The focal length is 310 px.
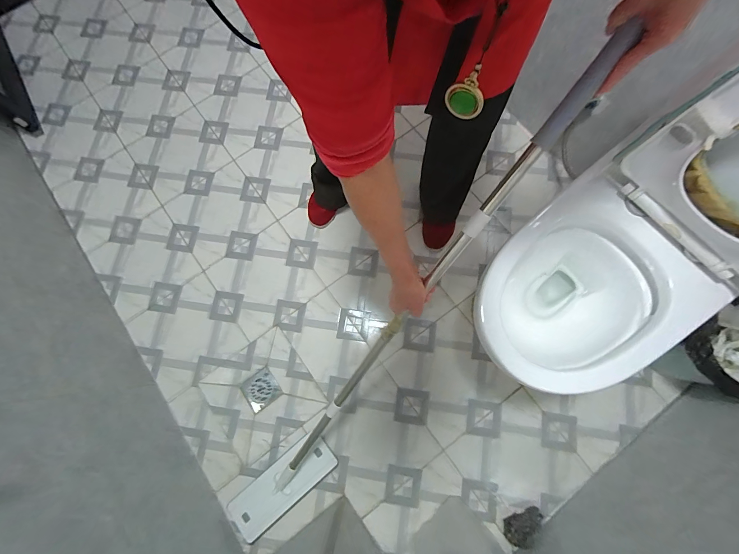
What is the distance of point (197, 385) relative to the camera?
0.965 m

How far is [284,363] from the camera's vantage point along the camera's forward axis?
0.991 metres

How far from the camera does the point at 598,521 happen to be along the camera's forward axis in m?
0.783

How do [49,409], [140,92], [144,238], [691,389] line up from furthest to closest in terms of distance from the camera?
[140,92] > [144,238] > [691,389] > [49,409]

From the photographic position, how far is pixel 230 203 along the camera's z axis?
111.9cm

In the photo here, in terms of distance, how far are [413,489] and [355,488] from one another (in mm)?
163

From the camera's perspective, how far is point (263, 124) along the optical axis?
1.199 m

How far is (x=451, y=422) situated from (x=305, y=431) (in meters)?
0.431

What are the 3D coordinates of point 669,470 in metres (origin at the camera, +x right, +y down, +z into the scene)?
(0.739, 0.476, 0.772)

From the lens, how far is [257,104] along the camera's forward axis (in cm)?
121.8

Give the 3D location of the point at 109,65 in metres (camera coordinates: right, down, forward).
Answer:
(-1.052, -0.854, 1.269)

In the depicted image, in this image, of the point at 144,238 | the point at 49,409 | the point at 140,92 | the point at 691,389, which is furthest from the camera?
the point at 140,92

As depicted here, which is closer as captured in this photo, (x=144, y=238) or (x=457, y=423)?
(x=457, y=423)

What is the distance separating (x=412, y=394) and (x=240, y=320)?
1.929ft

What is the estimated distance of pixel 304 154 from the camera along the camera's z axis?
1140 mm

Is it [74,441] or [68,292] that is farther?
[68,292]

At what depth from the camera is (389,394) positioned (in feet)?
3.125

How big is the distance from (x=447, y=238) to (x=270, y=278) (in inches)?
23.77

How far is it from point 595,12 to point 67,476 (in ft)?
4.991

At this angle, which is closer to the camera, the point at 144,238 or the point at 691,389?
the point at 691,389

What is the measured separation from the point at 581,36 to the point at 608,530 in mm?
1216

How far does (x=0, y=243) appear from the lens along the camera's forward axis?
2.676 ft

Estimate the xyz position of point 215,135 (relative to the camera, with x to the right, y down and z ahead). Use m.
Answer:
(-0.582, -0.533, 1.185)
